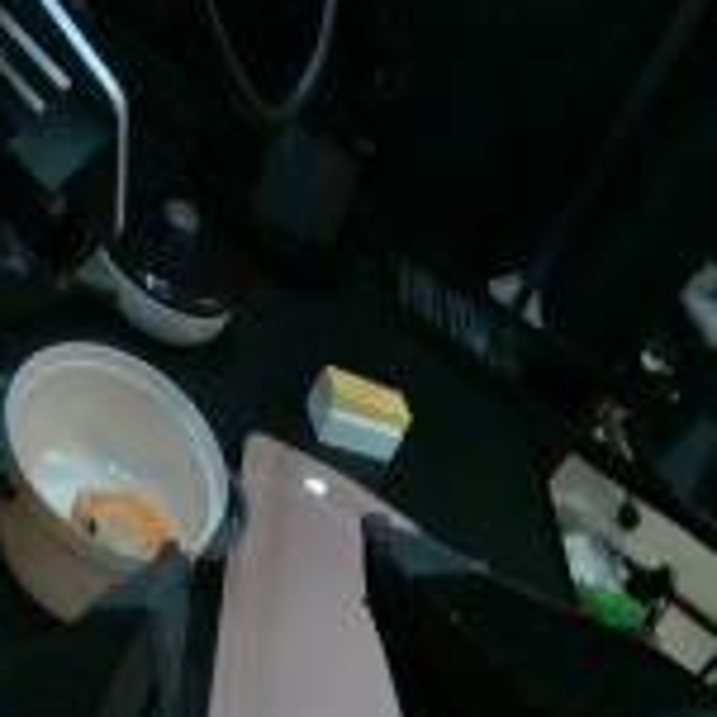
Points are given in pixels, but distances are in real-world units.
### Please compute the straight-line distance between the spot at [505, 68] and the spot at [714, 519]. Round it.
17 inches

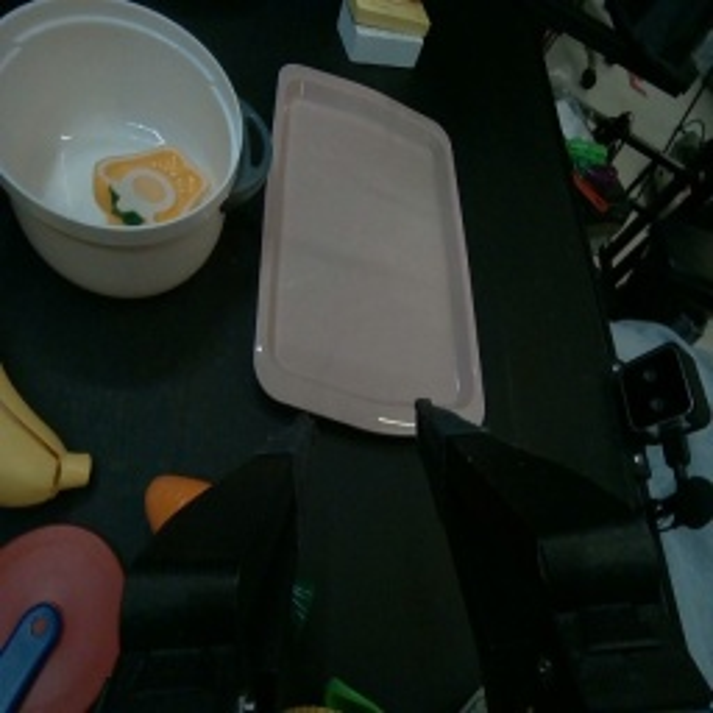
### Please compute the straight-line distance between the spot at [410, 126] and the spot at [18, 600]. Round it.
13 inches

